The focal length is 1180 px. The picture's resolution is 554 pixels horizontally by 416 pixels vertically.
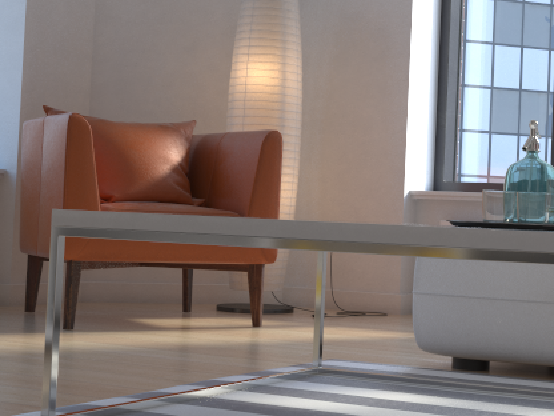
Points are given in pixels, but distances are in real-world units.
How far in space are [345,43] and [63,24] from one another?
1.34 meters

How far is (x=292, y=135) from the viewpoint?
549cm

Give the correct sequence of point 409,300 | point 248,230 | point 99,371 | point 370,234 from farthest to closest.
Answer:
point 409,300 → point 99,371 → point 248,230 → point 370,234

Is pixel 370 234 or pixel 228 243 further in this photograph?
pixel 228 243

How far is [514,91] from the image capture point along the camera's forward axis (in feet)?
19.3

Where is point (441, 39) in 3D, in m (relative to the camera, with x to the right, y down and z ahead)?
(0.84, -0.86, 5.95)

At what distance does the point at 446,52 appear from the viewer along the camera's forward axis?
5.94m

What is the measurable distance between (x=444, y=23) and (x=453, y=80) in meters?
0.30

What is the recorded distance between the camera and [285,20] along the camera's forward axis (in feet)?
18.0

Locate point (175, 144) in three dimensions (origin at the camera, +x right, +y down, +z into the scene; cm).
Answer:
(-42, -27, 503)

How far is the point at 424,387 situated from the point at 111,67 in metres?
3.14

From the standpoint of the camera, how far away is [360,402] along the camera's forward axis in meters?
2.85

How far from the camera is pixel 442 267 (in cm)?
356

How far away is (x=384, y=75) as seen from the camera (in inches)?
226

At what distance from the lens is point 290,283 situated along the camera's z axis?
5.98 m

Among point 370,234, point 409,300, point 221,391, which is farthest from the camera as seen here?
point 409,300

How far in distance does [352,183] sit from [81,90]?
1.36 meters

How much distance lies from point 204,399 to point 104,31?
3305mm

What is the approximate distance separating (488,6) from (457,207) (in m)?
1.09

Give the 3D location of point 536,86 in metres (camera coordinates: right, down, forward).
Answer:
(1.29, -0.61, 5.81)

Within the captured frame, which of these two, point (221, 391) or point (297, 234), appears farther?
point (221, 391)

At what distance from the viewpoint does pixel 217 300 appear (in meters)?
5.92

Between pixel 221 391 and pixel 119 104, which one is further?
pixel 119 104
